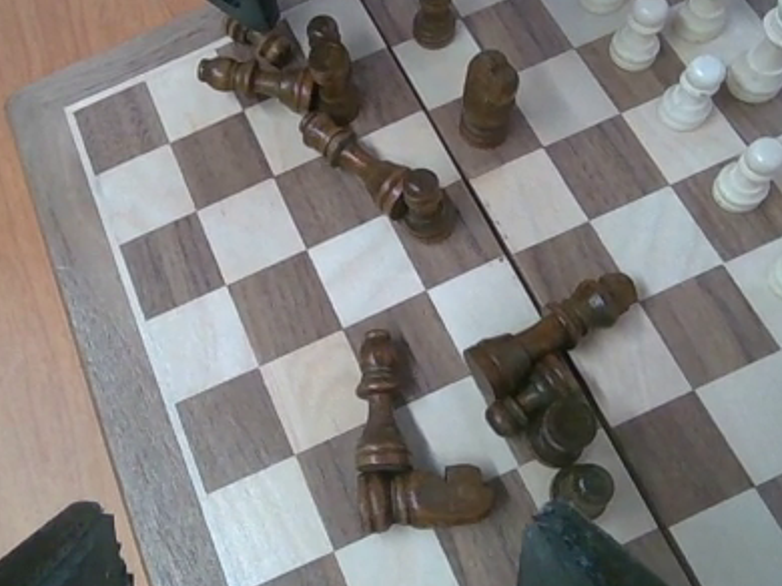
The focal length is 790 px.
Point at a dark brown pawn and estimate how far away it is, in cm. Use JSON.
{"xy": [490, 77], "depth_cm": 24.0}
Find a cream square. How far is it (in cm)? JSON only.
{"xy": [764, 408], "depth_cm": 22.8}
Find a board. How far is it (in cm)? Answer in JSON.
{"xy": [225, 267], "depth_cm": 26.8}
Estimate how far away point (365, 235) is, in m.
0.265
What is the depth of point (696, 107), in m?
0.255
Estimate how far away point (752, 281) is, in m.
0.242
